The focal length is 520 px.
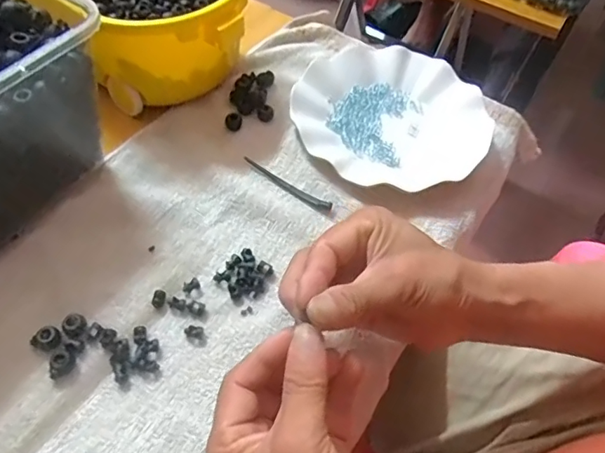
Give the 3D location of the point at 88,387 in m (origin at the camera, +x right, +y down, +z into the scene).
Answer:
(-0.140, 0.106, 0.341)

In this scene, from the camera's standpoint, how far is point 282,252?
1.340ft

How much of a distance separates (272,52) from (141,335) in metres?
0.332

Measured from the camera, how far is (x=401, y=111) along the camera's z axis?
51.0 cm

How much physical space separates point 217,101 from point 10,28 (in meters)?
0.191

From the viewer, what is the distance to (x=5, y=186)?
35.4 cm

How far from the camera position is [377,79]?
52.3cm

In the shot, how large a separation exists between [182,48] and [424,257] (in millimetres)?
270

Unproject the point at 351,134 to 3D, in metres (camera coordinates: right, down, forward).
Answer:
(0.046, -0.086, 0.484)

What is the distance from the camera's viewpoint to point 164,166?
1.464 ft

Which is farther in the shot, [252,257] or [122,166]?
[122,166]

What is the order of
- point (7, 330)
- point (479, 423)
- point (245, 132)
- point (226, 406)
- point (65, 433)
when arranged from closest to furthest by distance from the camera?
point (226, 406) < point (65, 433) < point (7, 330) < point (479, 423) < point (245, 132)

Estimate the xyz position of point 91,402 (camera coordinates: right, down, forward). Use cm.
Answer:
(-13.6, 11.4, 33.5)

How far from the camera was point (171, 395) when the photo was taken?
0.340m

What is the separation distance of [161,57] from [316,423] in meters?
0.324

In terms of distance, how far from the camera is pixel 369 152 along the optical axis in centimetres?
47.3

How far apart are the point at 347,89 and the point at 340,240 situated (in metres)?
0.260

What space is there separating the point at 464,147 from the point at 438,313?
0.688 feet

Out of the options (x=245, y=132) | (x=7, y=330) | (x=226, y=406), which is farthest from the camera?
(x=245, y=132)

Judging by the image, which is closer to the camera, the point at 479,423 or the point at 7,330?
the point at 7,330

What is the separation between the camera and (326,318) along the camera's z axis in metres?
0.277

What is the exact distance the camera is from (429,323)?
0.314m

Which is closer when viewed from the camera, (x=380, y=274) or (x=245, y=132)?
(x=380, y=274)
